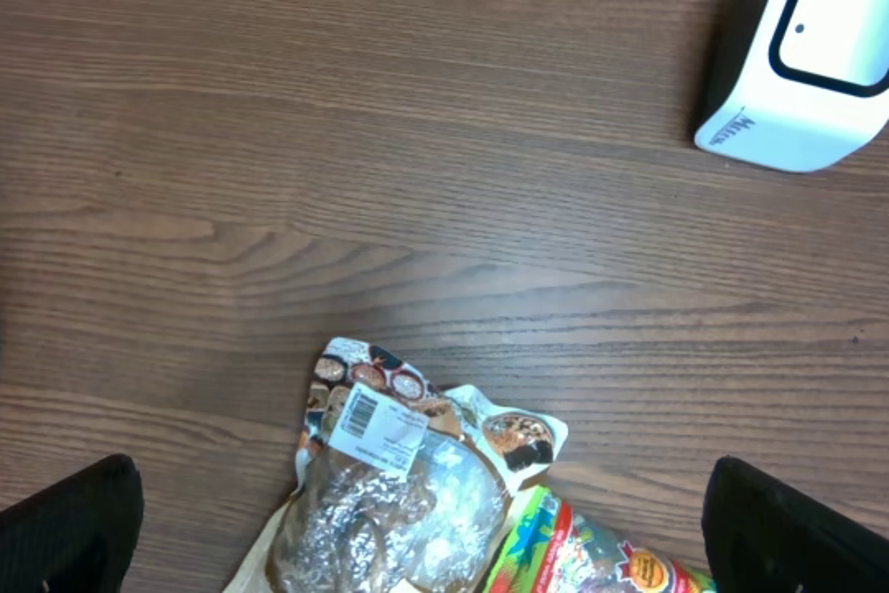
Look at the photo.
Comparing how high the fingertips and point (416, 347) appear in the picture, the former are lower.
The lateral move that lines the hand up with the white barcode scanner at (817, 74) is 22.6 centimeters right.
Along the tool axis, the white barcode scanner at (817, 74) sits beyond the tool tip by 25.3 centimeters.
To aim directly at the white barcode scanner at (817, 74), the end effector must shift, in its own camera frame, up.
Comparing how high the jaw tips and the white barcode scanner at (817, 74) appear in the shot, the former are lower.
